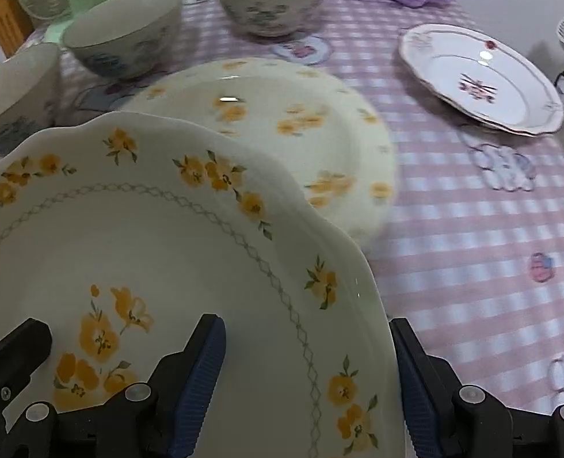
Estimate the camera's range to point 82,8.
about 38.1 centimetres

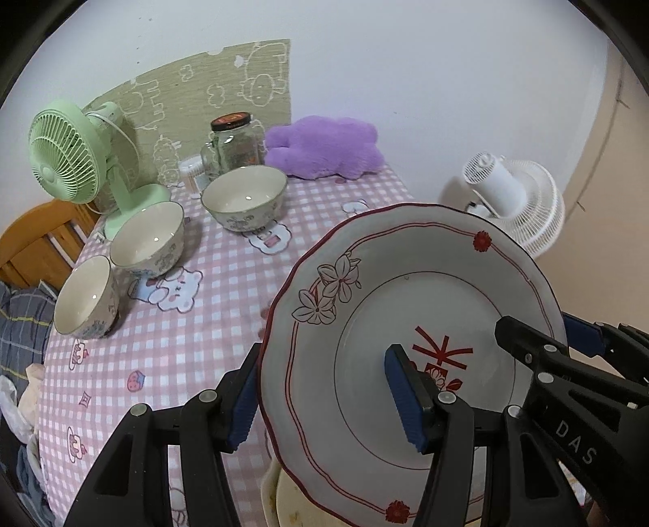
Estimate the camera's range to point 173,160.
about 42.8 centimetres

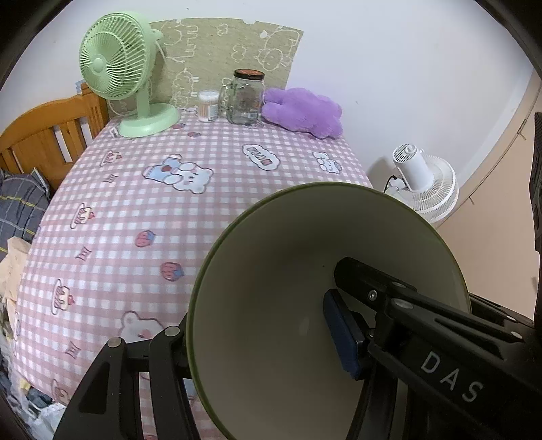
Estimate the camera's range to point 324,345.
about 11.0 centimetres

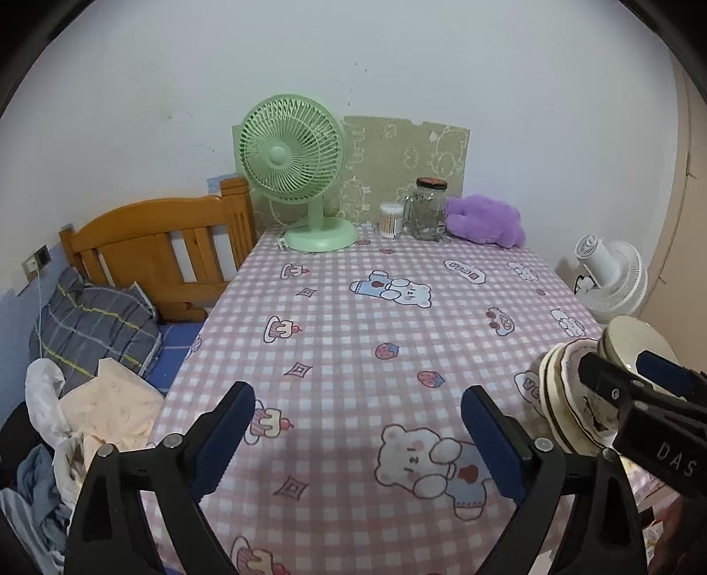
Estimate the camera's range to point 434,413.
about 26.6 centimetres

